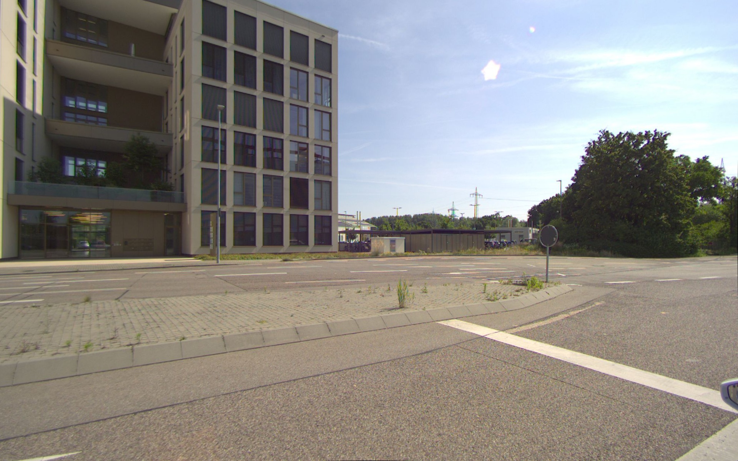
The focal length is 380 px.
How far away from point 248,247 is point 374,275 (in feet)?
77.8

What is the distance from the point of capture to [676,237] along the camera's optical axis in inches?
1609

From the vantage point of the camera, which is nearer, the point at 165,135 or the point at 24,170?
the point at 24,170

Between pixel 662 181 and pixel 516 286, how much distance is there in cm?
5053

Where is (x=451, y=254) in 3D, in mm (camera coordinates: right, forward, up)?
(6008, 28506, -1533)

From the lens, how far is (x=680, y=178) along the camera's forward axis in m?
44.5

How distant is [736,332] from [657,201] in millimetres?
44798

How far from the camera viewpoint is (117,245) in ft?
105

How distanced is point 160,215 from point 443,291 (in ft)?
109

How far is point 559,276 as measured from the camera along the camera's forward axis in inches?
535

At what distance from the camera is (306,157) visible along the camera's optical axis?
38.4 metres

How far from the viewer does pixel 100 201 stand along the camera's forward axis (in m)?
29.5

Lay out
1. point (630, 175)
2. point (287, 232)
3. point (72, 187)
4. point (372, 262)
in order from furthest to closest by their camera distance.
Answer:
1. point (630, 175)
2. point (287, 232)
3. point (72, 187)
4. point (372, 262)

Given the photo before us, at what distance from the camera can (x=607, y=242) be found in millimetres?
40048

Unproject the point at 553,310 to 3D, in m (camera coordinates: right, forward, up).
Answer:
(3.44, 7.17, -1.41)

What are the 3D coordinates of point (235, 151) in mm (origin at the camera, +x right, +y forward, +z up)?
(-12400, 34493, 7162)

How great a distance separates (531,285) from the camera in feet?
31.8

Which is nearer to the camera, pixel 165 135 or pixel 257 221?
pixel 257 221

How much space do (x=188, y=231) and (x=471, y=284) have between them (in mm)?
28479

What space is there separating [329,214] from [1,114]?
84.9 ft

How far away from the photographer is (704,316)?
6830 mm

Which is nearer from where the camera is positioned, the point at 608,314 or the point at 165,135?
the point at 608,314

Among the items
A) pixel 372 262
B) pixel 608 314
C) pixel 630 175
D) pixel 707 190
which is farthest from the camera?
pixel 707 190
